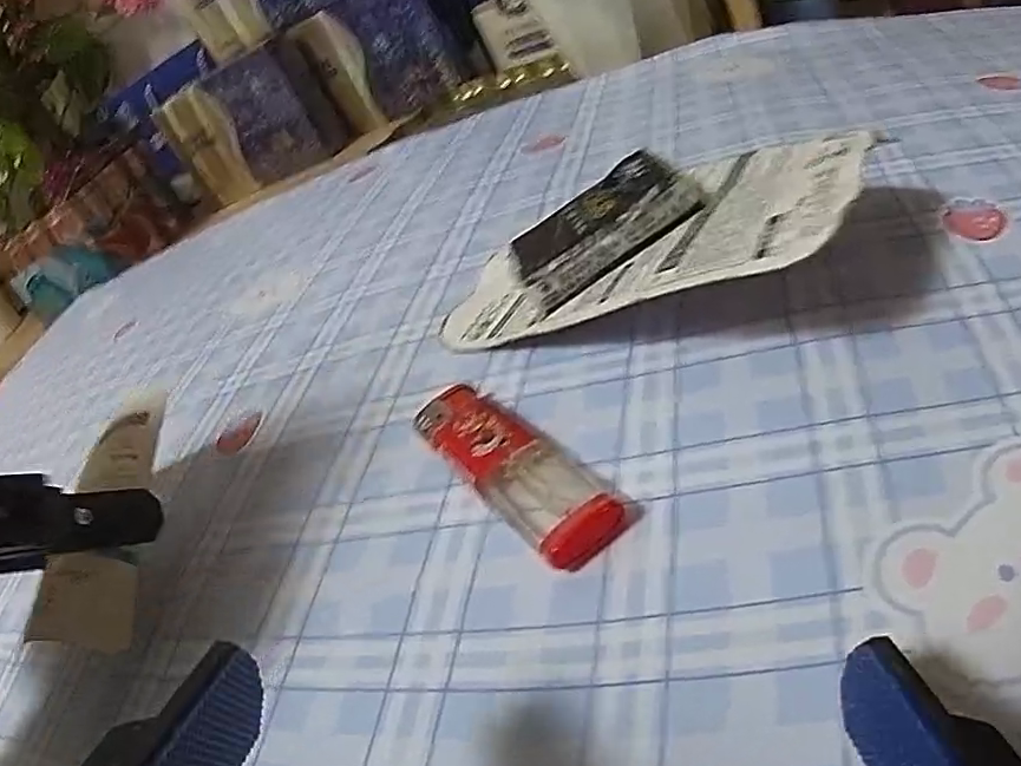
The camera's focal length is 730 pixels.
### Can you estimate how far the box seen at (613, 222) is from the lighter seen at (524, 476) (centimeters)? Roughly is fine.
9 cm

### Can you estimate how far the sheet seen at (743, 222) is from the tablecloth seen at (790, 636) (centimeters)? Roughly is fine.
11 cm

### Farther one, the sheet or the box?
the box

